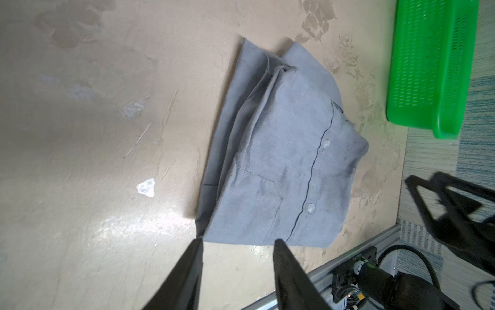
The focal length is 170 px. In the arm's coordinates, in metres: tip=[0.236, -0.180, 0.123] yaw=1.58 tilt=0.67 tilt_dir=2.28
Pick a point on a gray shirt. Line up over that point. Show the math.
Gray shirt: pixel (281, 166)
Where the gripper would land: (182, 195)
Offset right in the image: about 0.114 m
Offset up in the image: about 0.025 m
Image right, in the arm's axes = (cos(yaw), sin(yaw)) = (cos(1.58), sin(1.58)) = (-0.009, 1.000)
Image up, in the arm's axes = (-sin(yaw), cos(yaw)) = (-1.000, -0.009)
Move = offset right * image right + offset up * image up = 0.114 * (-0.009, 1.000) + 0.025 * (-1.000, -0.009) = (-0.026, 0.114) m
Goal = tip + move = (0.236, -0.180) + (-0.026, 0.114) = (0.210, -0.066) m
Distance to move = sqrt((-0.026)^2 + 0.114^2) = 0.117 m
Lined up already (within 0.02 m)? 0.117 >= 0.02, so no
